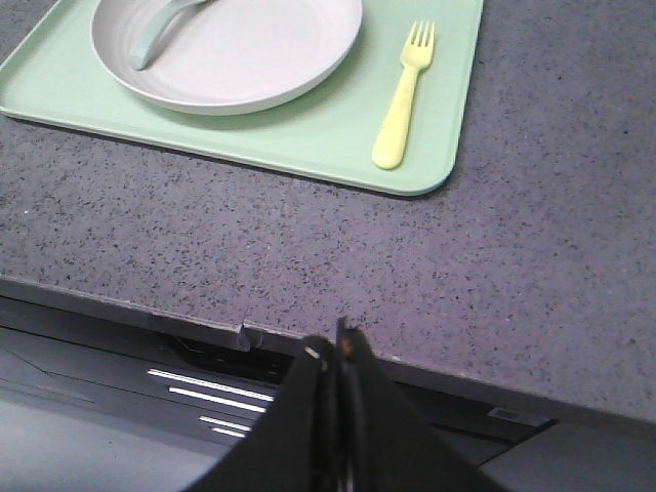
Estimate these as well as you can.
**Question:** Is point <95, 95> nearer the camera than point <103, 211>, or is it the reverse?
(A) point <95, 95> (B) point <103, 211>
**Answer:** (B)

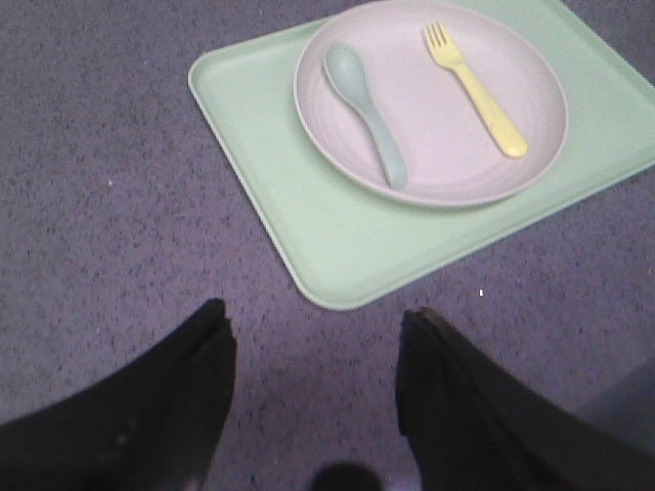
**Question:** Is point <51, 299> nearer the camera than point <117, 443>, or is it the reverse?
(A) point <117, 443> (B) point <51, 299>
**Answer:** (A)

